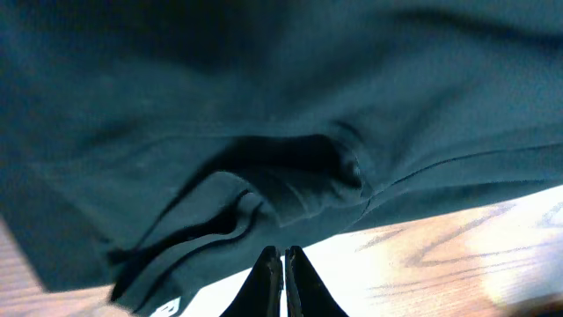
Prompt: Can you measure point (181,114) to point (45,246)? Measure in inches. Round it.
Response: 5

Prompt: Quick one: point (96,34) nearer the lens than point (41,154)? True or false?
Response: true

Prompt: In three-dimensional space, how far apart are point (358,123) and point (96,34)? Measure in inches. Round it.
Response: 6

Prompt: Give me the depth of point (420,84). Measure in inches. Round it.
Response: 7

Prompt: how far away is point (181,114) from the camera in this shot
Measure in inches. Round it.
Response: 6

